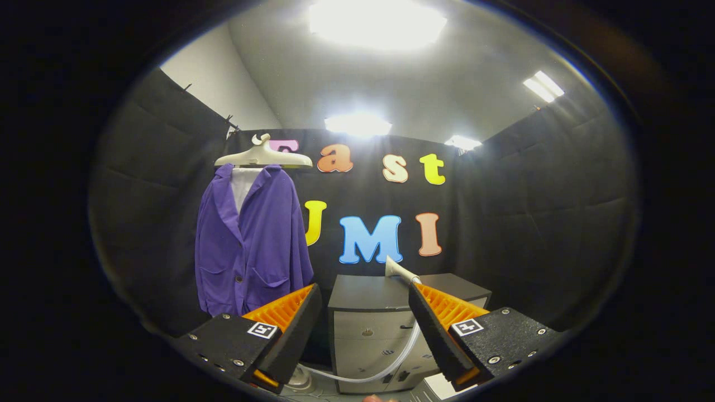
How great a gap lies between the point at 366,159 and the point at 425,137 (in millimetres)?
2959

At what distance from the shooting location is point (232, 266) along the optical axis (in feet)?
1.329

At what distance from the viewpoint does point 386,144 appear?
1.260 m

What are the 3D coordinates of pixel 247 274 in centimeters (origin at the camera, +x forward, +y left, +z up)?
(39.7, 31.6, -20.8)

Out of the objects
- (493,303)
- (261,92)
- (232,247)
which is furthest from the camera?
(261,92)

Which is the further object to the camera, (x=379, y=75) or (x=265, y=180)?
(x=379, y=75)

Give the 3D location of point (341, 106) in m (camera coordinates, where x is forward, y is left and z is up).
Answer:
(2.787, 0.390, 2.094)

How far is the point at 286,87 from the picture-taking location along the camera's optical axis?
7.154 feet

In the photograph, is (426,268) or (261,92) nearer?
(426,268)

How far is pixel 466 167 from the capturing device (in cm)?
118.0

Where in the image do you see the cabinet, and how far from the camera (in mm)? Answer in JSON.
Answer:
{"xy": [368, 293], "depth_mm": 526}

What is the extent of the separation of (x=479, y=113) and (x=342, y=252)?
11.012ft

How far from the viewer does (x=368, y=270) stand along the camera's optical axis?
97.0 centimetres

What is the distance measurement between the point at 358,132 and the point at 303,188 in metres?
0.636

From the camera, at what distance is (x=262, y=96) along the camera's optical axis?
2.251 m

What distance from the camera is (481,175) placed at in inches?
40.71

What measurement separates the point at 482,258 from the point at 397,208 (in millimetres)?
652

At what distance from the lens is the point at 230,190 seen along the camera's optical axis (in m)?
0.480
